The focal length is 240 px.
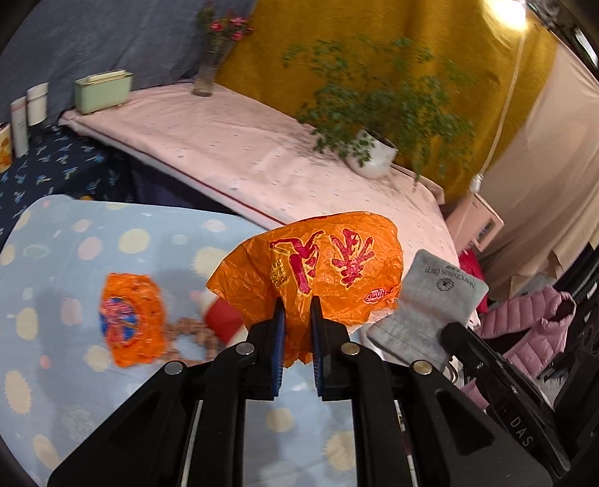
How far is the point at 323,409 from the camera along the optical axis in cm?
25.1

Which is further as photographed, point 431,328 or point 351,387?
point 431,328

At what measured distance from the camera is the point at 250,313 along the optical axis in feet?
0.432

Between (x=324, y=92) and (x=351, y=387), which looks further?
(x=324, y=92)

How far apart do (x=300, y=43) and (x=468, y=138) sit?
761mm

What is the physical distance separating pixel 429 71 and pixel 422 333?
2.931 feet

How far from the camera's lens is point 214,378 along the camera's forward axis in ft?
0.201

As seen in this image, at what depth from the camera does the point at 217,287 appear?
0.457 ft

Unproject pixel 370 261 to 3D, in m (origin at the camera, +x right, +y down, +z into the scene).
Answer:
(0.044, 0.011, 0.141)

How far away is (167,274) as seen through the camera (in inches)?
11.78

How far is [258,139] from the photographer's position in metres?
0.636

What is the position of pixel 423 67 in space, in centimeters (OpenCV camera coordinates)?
(44.1, -62.1, 57.4)

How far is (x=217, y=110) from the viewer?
28.04 inches

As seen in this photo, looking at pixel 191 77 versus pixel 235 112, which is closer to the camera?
pixel 235 112

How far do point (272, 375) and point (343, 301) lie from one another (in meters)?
0.070

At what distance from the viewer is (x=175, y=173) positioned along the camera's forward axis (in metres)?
0.420

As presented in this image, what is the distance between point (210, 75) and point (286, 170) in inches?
26.15

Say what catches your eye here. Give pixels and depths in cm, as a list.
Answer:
- orange bag (320,269): 12.3 cm
